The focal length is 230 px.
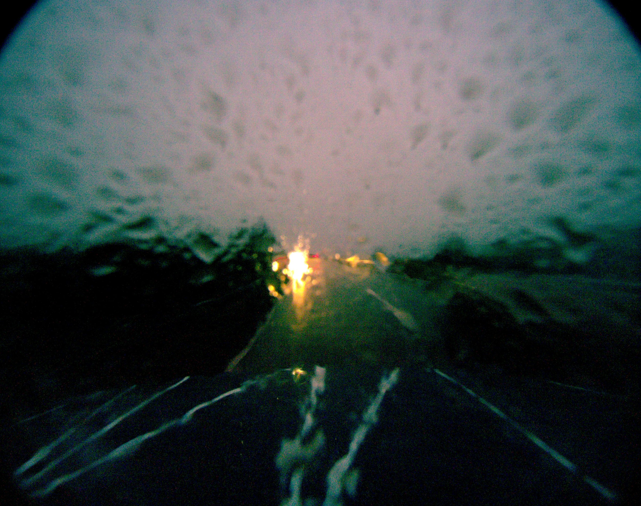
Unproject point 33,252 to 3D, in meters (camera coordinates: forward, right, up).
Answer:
(46.55, -59.54, 0.63)

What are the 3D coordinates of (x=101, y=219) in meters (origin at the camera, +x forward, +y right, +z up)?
(11.92, -11.67, 1.93)

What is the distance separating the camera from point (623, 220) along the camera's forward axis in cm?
211

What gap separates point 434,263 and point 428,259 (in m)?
1.14

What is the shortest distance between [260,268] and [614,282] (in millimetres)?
23127

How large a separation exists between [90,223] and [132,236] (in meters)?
1.74

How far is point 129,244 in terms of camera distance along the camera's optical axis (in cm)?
1378

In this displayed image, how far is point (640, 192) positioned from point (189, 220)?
19.9 metres

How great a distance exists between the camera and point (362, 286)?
36.5ft

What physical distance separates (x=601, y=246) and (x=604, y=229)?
0.24 m

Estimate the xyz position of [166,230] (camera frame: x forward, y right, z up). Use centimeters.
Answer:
(1300, -895, 143)

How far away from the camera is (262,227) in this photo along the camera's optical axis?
32630 mm

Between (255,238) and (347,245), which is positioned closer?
(347,245)

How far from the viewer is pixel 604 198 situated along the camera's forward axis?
221cm

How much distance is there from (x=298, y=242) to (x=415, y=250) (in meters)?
60.3

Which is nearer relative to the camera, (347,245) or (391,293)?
(347,245)

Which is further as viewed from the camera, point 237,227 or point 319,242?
point 237,227

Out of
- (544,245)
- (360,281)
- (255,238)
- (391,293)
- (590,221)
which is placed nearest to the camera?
(590,221)

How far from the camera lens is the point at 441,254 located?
22.2 meters

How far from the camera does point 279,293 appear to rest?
33.2 feet

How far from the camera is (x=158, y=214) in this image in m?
13.1

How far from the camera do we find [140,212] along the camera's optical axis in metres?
12.8

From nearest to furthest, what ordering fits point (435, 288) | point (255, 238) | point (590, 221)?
1. point (590, 221)
2. point (435, 288)
3. point (255, 238)
